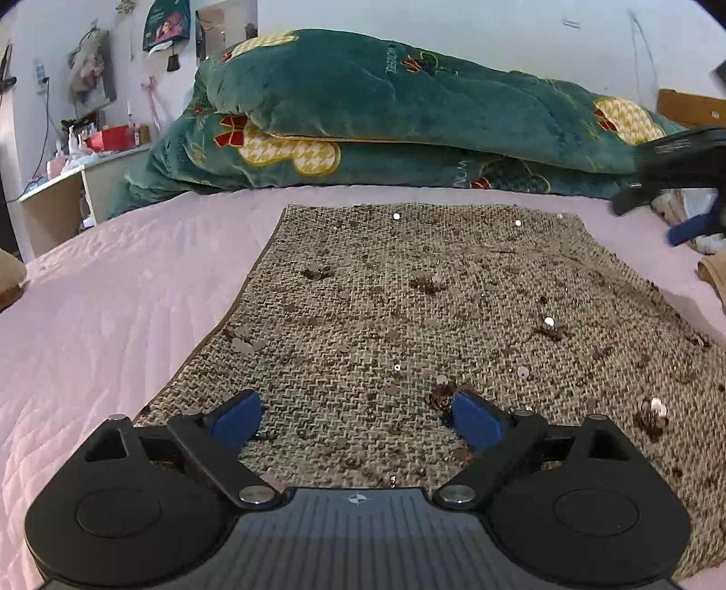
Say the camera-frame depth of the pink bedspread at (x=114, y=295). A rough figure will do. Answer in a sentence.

The distance between the lens and the pink bedspread at (x=114, y=295) is 28 cm.

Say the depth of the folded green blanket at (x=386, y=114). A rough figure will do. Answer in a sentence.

The distance between the lens and the folded green blanket at (x=386, y=114) is 52 cm.

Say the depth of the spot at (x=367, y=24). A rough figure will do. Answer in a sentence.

The distance between the lens and the spot at (x=367, y=24) is 92 cm.

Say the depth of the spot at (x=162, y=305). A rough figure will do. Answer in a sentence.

The distance between the lens and the spot at (x=162, y=305) is 26 cm.

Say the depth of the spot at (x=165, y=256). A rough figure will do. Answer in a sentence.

The distance between the lens and the spot at (x=165, y=256) is 36 cm.

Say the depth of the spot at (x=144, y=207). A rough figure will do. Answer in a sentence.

The distance between the lens and the spot at (x=144, y=207) is 65 cm.

